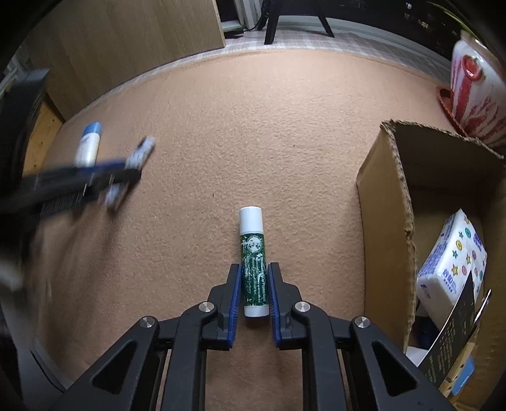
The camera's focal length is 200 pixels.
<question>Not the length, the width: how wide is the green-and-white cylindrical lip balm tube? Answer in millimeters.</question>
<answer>15</answer>
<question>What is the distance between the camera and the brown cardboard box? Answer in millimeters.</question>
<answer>169</answer>
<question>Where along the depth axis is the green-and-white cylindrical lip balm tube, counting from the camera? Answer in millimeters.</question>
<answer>116</answer>
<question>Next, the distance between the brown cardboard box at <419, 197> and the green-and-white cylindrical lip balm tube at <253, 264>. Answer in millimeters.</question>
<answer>210</answer>
